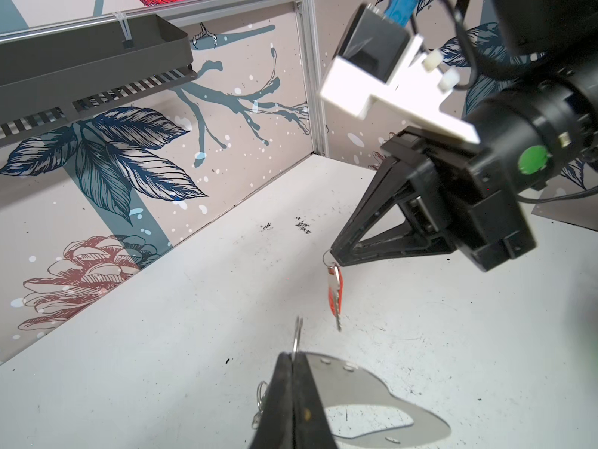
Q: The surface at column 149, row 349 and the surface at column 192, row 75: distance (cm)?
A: ~44.7 cm
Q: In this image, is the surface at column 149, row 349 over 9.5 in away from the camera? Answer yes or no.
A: yes
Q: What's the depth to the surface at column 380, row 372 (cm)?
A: ~35.0 cm
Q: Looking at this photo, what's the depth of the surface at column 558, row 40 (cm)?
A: ~13.0 cm
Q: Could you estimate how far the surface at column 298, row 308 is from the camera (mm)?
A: ~440 mm
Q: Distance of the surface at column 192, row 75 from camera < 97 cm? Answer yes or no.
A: yes
